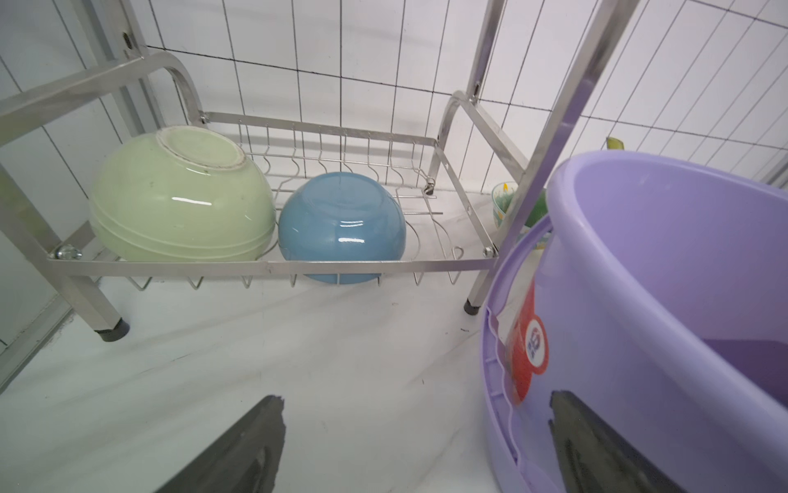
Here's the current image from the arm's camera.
The gripper's remaining advance to be level with the bucket at x=661, y=263 is 0.099m.
For alignment with the bucket at x=661, y=263, the direction of travel is right.
